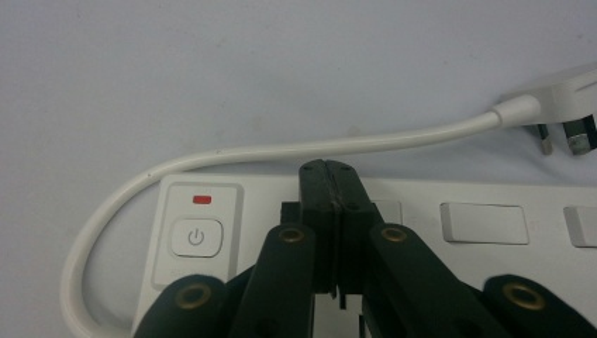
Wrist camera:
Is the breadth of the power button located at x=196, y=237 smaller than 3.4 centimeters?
Yes.
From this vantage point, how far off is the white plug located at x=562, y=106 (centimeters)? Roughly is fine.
12 centimeters.
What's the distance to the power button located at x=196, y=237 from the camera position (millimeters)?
108 millimeters.
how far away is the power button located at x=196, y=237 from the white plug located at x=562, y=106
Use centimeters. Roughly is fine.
15 centimeters.
